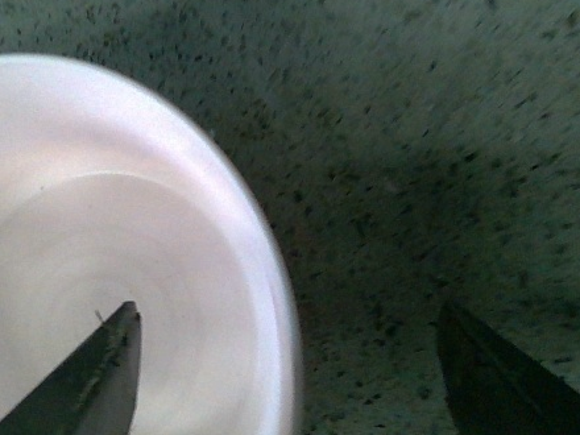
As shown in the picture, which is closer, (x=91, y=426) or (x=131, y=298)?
(x=91, y=426)

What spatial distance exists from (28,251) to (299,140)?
79 millimetres

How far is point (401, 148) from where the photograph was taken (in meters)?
0.127

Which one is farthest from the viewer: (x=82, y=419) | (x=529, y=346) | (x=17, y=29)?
(x=17, y=29)

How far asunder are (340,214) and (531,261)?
43 millimetres

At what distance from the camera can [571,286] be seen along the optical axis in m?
0.119

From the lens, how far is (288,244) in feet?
0.422

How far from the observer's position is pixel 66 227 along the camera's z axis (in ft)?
0.443

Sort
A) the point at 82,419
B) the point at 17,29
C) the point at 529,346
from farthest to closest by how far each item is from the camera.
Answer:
1. the point at 17,29
2. the point at 529,346
3. the point at 82,419

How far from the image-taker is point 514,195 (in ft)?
0.403

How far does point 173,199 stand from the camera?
5.17 inches

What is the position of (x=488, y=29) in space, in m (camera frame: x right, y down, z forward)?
(0.046, -0.044, 0.126)

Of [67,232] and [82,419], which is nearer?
[82,419]

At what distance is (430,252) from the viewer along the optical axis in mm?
124

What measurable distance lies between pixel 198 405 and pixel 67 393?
0.059 meters

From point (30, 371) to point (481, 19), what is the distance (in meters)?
0.143

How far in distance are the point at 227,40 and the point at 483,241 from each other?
8.1 cm

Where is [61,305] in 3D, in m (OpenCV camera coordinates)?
(-0.060, 0.023, 0.134)

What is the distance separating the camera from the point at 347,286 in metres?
0.125

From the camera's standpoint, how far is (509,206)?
123 mm

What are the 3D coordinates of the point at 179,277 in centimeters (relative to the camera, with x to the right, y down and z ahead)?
(-2.7, 1.5, 12.9)

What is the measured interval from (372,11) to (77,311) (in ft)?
0.352
